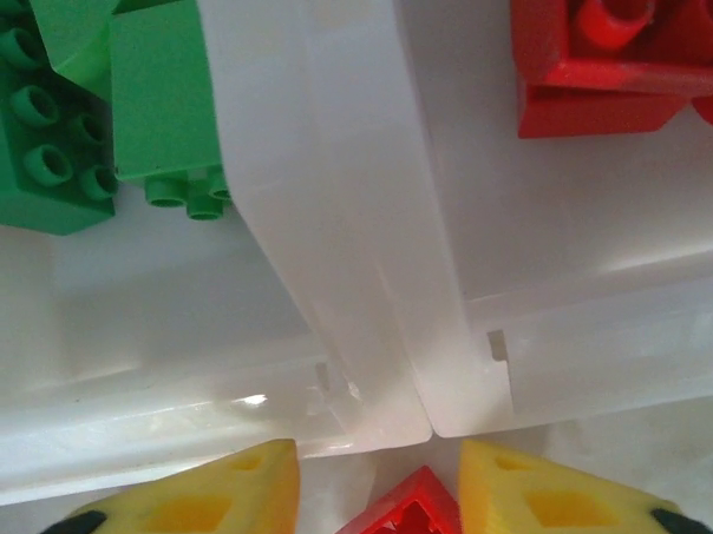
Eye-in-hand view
Question: Up or down from the gripper's aim in the wrist cam: how far to the red lego @ (410, 527)? Answer in a sentence.
Answer: The gripper's vertical error to the red lego @ (410, 527), expressed in its own frame, is 0.6 inches down.

Question: In this image, how far are the gripper's fingertips from the green brick @ (59, 185)? Answer in a sentence.
Answer: Distance from the claw tips to the green brick @ (59, 185) is estimated at 4.2 inches.

